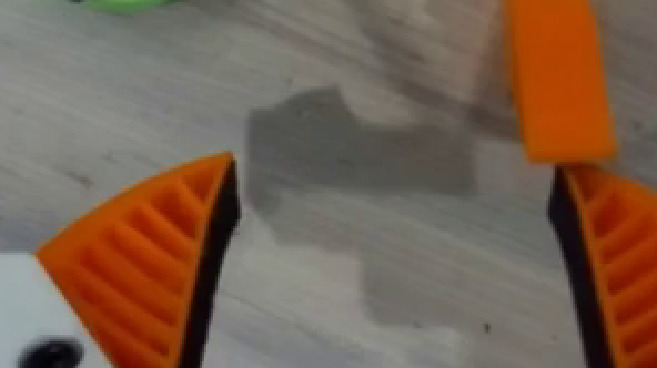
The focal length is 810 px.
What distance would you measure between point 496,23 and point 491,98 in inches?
0.91

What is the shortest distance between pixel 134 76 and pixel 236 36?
39 millimetres

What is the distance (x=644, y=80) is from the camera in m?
0.233

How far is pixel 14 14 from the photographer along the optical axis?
27.4cm

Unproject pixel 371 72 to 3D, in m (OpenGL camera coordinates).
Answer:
(0.014, 0.035, -0.253)

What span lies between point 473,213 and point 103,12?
136mm

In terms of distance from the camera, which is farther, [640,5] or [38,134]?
[38,134]

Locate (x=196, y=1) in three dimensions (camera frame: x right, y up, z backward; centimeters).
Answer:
(-4.2, 5.8, -25.6)

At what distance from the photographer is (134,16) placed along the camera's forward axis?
0.262 m

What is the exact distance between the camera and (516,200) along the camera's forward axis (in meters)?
0.253

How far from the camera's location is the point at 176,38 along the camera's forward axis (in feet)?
0.870

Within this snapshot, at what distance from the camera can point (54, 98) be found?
0.921 ft

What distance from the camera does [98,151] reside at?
0.281 metres

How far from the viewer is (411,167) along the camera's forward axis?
0.849 ft

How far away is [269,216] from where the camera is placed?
27.2 centimetres

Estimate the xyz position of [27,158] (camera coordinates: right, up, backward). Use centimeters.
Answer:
(-10.4, 0.9, -28.8)

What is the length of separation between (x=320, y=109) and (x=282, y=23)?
30mm

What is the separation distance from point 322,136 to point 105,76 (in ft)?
0.251

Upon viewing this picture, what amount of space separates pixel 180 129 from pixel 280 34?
47mm
